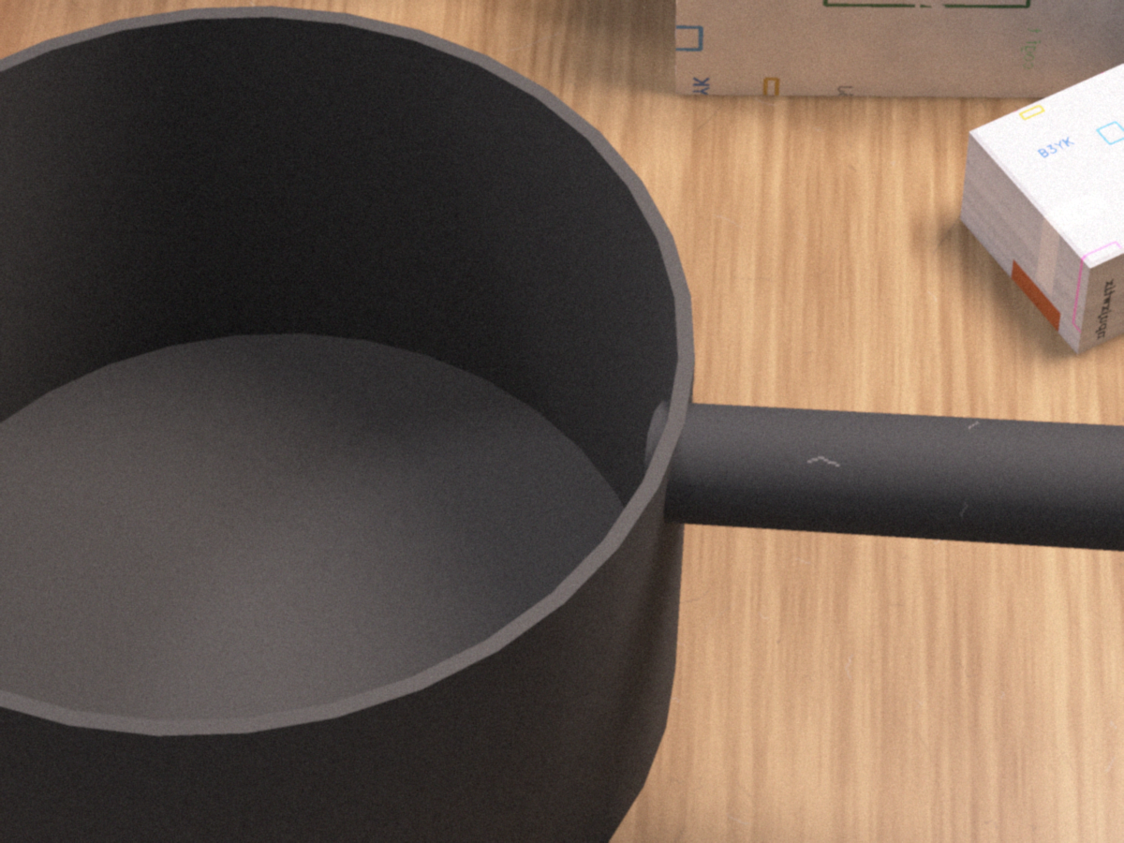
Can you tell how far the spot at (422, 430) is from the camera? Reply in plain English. I'd estimate 76.3 centimetres.
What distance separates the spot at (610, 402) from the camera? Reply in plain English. 73.4 centimetres, roughly.
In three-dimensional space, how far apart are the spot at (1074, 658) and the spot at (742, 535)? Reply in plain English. They're about 7.2 centimetres apart.
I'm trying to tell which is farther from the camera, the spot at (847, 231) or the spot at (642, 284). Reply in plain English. The spot at (847, 231) is the farther one.
